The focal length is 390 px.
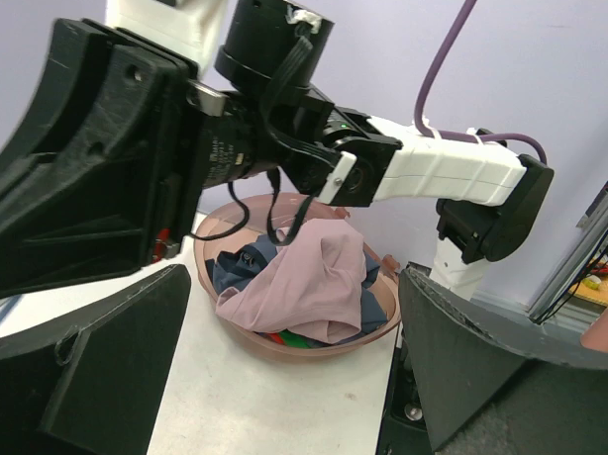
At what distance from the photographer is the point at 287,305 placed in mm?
598

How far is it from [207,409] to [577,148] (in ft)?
2.573

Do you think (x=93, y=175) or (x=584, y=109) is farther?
(x=584, y=109)

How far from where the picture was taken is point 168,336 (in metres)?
0.129

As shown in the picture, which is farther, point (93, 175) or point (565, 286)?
point (565, 286)

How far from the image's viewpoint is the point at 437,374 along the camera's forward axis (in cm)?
10.4

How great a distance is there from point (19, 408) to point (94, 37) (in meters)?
0.145

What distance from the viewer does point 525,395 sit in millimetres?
62

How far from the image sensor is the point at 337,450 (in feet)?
1.925

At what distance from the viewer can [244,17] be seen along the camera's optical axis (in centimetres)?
21.6

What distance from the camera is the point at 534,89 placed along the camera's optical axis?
67.0 centimetres

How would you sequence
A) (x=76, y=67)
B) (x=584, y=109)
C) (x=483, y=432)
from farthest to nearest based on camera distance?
(x=584, y=109), (x=76, y=67), (x=483, y=432)

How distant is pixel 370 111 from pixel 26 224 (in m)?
0.707

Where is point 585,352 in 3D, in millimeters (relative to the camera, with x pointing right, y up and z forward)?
(51, -23, 70)

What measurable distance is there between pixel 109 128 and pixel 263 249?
55.7cm

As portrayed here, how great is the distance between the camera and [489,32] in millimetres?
645

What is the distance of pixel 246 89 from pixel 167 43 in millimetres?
62

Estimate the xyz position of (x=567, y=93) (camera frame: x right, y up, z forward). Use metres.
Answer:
(0.451, 0.229, 0.658)

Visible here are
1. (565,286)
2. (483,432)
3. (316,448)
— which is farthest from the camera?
(565,286)

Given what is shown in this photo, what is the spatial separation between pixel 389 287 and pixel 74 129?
0.672 m

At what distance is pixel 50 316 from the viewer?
0.700 metres

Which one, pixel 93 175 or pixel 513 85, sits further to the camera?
pixel 513 85

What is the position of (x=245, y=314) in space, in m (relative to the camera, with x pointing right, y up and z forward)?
(-0.089, -0.131, 0.586)
